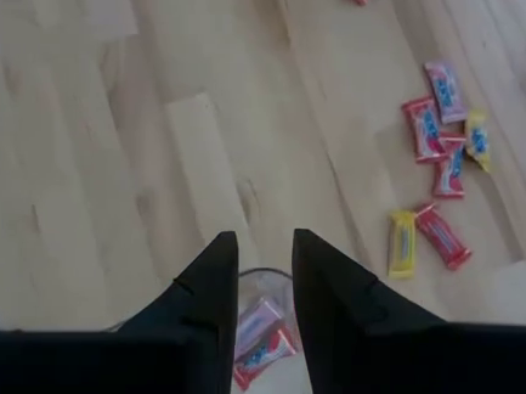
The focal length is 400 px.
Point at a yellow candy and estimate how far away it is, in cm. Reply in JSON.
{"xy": [402, 237], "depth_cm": 34.9}
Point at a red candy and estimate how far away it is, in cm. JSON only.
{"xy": [448, 186], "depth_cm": 35.5}
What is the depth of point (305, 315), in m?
0.089
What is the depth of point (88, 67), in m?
0.387
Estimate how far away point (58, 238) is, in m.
0.363
